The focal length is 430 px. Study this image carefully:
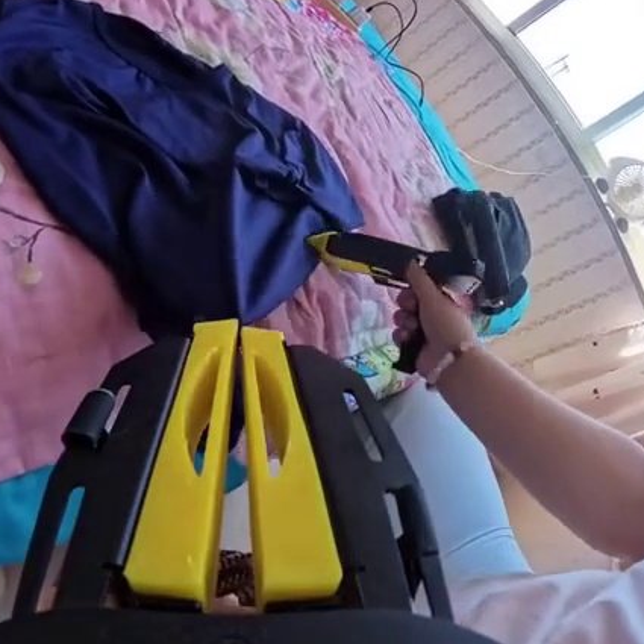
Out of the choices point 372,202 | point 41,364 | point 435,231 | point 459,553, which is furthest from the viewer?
point 435,231

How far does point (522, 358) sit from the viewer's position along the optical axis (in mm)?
1540

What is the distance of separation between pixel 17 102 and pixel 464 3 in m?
1.76

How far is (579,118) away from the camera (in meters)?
1.41

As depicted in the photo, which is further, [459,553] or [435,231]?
[435,231]

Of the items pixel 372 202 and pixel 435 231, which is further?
pixel 435 231

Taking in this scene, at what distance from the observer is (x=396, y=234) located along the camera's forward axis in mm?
584

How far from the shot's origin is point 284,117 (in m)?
0.50

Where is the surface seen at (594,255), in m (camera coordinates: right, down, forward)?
(0.952, -0.223, 1.325)

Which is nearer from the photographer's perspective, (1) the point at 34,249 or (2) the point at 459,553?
(1) the point at 34,249

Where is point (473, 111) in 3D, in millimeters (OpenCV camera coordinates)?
(593, -777, 1459)

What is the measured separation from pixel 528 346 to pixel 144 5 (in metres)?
1.55

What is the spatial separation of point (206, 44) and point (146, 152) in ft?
0.88

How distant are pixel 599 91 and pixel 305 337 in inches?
67.24

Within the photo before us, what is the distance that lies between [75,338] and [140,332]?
0.05 m

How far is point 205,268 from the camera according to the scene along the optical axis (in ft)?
0.94

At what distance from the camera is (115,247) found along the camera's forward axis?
0.27 m

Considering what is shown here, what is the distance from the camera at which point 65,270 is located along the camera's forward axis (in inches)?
9.40

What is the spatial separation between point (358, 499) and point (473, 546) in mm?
347

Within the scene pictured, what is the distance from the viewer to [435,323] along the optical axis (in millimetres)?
348

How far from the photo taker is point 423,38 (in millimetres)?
1489

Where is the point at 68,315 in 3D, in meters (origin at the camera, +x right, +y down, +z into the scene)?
(-0.155, -0.004, 0.232)

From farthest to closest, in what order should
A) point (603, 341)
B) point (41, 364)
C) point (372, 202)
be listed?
point (603, 341), point (372, 202), point (41, 364)
